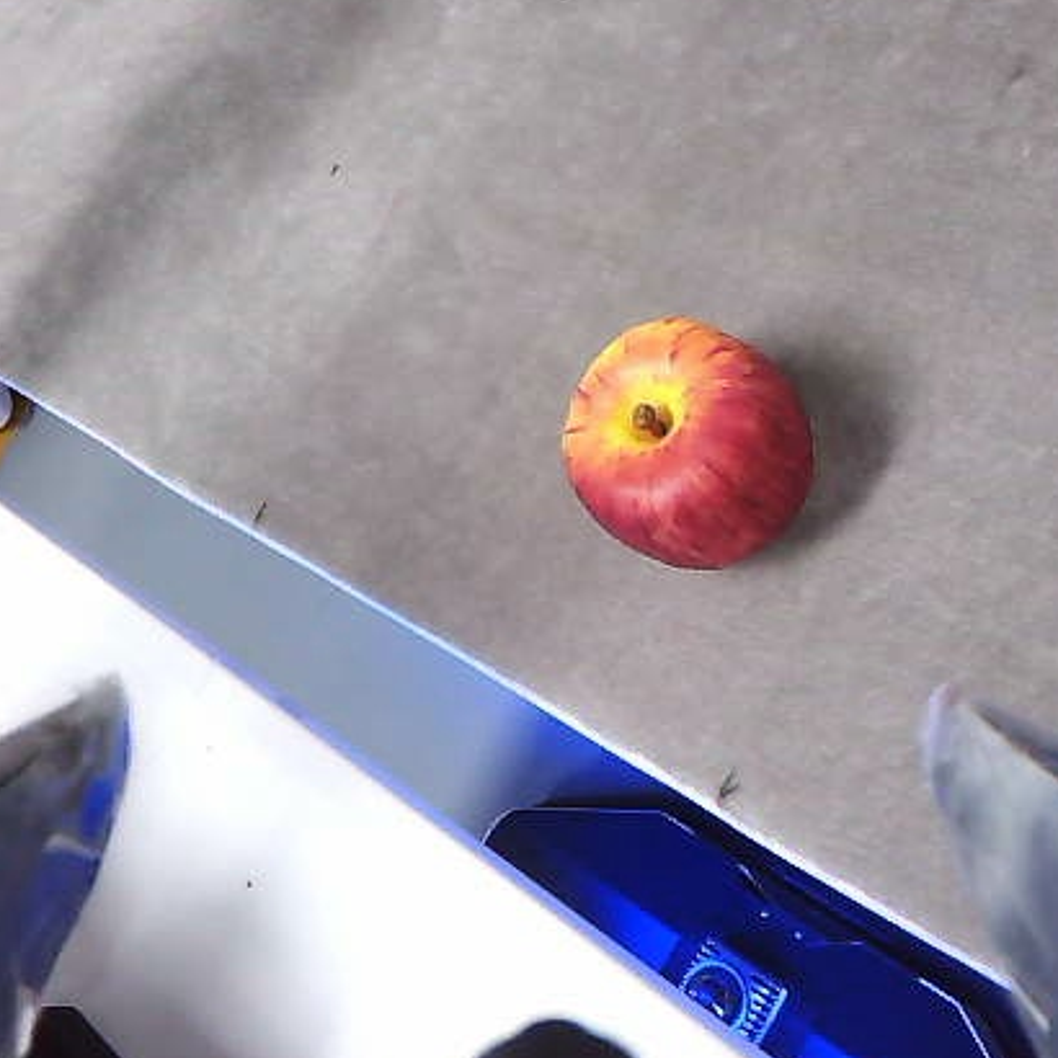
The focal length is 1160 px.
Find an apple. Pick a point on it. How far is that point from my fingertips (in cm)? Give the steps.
Where the fingertips would meet: pixel (535, 719), depth ≈ 13.4 cm
Apple: pixel (687, 442), depth ≈ 32.0 cm
Forward = object depth - fingertip depth = 32.0 - 13.4 = 18.6 cm
Right of the fingertips ≈ 4.2 cm
Down from the fingertips ≈ -4.0 cm
Straight-line distance = sqrt(forward^2 + right^2 + down^2) = sqrt(18.6^2 + 4.2^2 + (-4.0)^2) = 19.5 cm
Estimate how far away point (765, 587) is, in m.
0.362
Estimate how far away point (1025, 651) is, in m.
0.323
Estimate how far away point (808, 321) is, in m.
0.385
